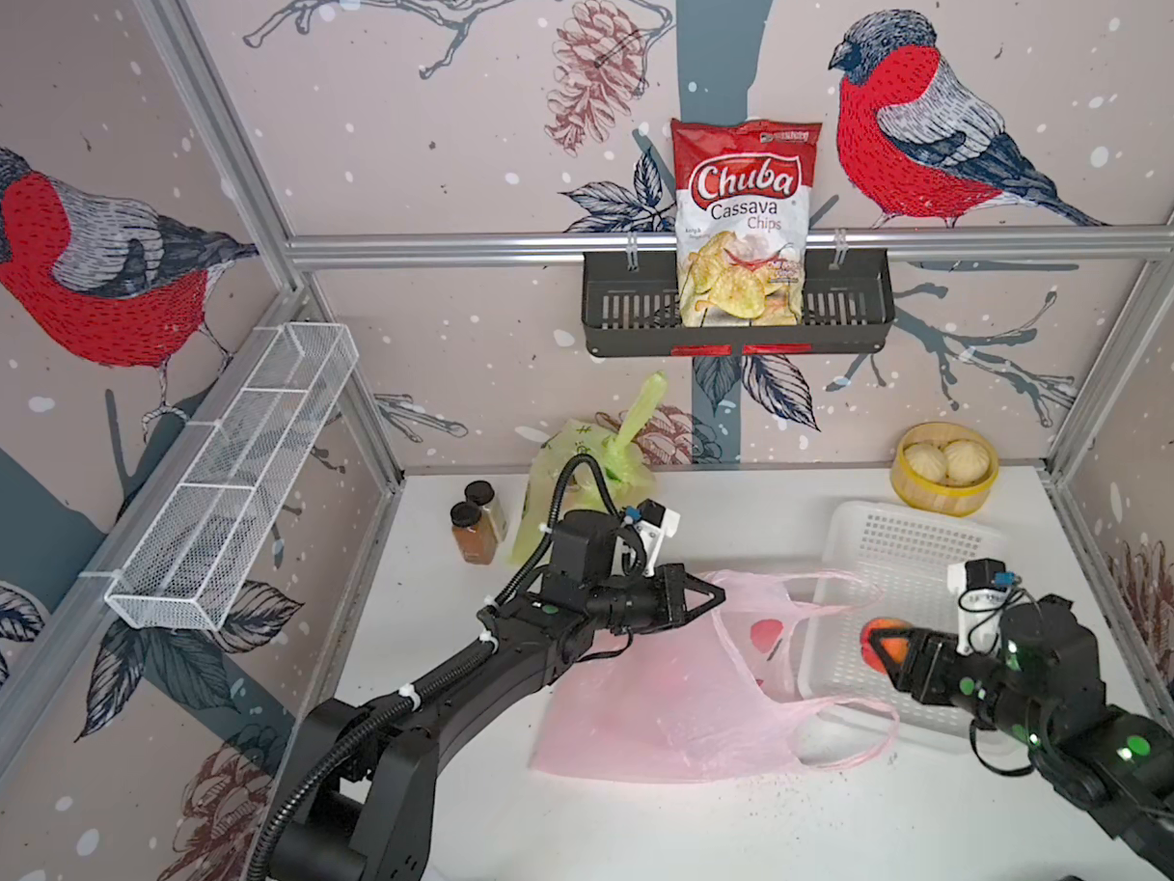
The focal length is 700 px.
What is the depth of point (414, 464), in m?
1.267
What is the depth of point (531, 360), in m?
1.126
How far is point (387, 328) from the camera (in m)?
1.076
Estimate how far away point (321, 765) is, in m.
0.430
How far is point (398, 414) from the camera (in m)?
1.196
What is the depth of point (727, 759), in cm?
80.7
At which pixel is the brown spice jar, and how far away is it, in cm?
(475, 536), 105.8 cm
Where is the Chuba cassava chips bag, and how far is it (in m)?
(741, 256), 0.868 m
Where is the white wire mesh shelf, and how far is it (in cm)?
(304, 366), 94.2 cm
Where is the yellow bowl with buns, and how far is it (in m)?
(940, 468), 1.154 m
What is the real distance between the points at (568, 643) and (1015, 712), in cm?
39.8
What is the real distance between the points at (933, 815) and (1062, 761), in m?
0.367
